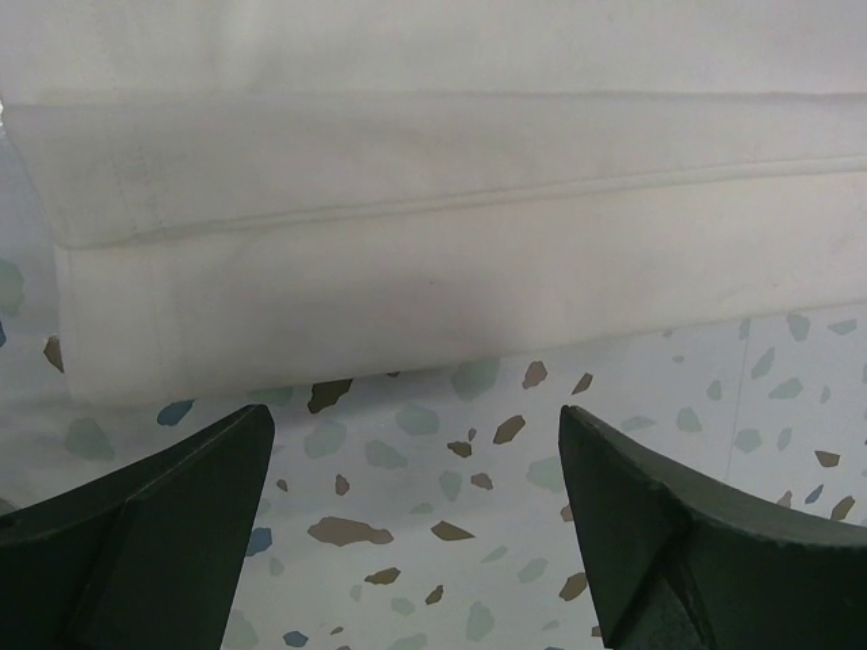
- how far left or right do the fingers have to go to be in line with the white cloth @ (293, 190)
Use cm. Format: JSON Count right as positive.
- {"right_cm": -3.4}
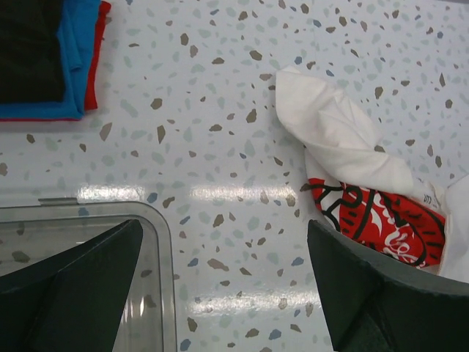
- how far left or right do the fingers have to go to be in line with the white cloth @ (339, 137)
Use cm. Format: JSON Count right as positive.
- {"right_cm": 14.1}
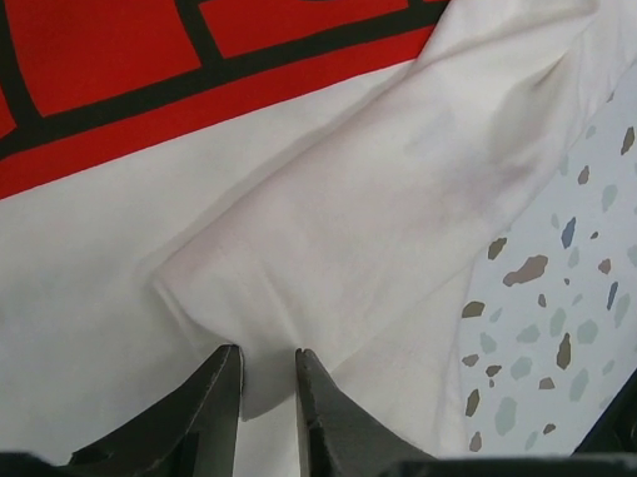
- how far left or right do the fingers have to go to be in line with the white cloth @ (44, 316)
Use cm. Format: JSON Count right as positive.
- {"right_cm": -6.6}
